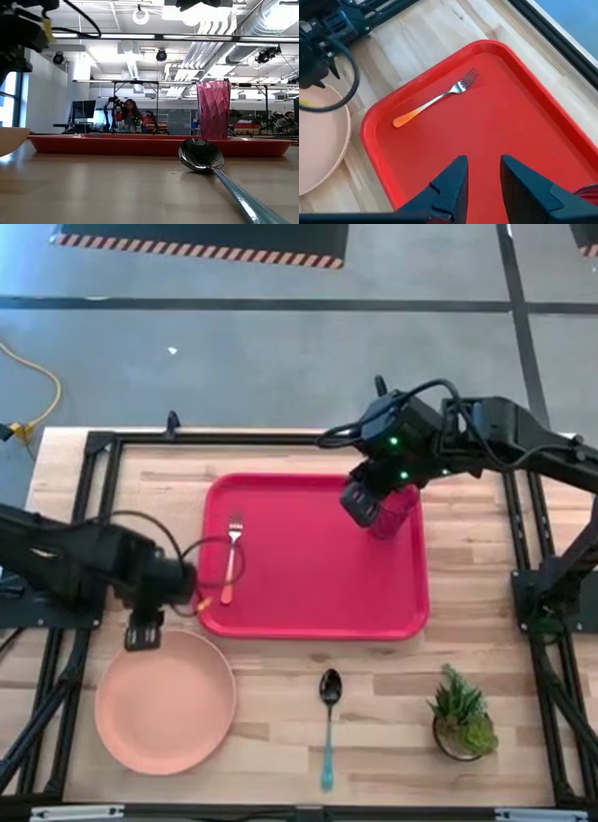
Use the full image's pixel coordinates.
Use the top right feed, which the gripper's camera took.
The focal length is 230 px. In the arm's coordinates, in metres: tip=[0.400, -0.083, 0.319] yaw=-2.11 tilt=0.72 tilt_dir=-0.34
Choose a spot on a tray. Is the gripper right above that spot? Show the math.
Tray: pixel (518, 124)
Going straight down, the gripper lands at: (501, 196)
Gap right in the image ≈ 0.037 m
Gap up in the image ≈ 0.131 m
Image right, in the arm's axes = (cos(yaw), sin(yaw)) = (cos(-2.11), sin(-2.11)) = (-0.513, -0.858)
Image up, in the arm's axes = (-sin(yaw), cos(yaw)) = (0.858, -0.513)
Move = gap right * image right + gap up * image up = 0.037 * (-0.513, -0.858) + 0.131 * (0.858, -0.513) = (0.093, -0.099) m
New position = tip + move = (0.400, -0.083) + (0.093, -0.099) = (0.493, -0.182) m
Length of the move = sqrt(0.093^2 + (-0.099)^2) = 0.136 m
Lined up (within 0.02 m)? 0.136 >= 0.02, so no
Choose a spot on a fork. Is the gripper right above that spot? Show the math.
Fork: pixel (435, 101)
Going straight down, the gripper lands at: (501, 196)
Gap right in the image ≈ -0.126 m
Gap up in the image ≈ 0.188 m
Image right, in the arm's axes = (cos(yaw), sin(yaw)) = (cos(-2.11), sin(-2.11)) = (-0.513, -0.858)
Image up, in the arm's axes = (-sin(yaw), cos(yaw)) = (0.858, -0.513)
Move = gap right * image right + gap up * image up = -0.126 * (-0.513, -0.858) + 0.188 * (0.858, -0.513) = (0.226, 0.012) m
New position = tip + move = (0.400, -0.083) + (0.226, 0.012) = (0.626, -0.071) m
Length of the move = sqrt(0.226^2 + 0.012^2) = 0.226 m
Lined up (within 0.02 m)? 0.226 >= 0.02, so no
